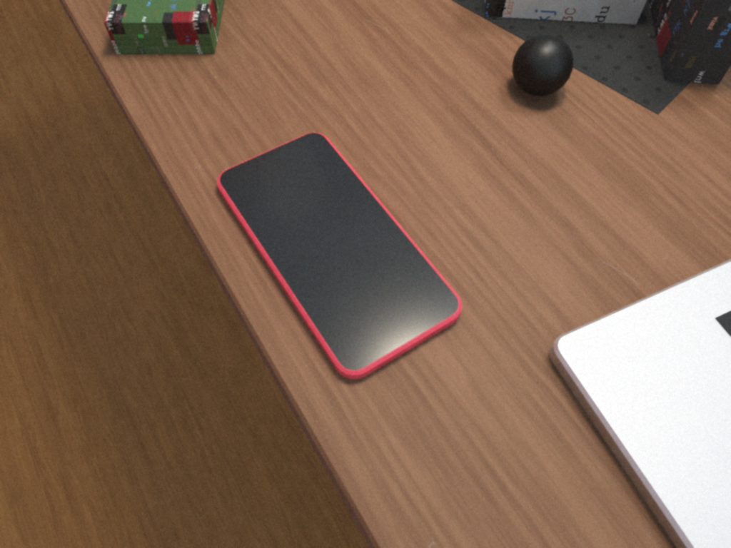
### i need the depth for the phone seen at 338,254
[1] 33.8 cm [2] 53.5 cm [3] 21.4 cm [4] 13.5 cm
[1]

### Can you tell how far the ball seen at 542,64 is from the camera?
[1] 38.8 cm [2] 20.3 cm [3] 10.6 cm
[1]

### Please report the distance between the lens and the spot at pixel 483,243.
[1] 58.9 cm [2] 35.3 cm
[2]

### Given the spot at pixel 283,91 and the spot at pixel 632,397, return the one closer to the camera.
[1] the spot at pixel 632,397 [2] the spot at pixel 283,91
[1]

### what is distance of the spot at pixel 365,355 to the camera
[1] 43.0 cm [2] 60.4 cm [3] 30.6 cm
[3]

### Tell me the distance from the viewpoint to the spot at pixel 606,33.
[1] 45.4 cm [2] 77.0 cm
[1]

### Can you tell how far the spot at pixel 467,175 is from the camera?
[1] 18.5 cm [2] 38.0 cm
[2]

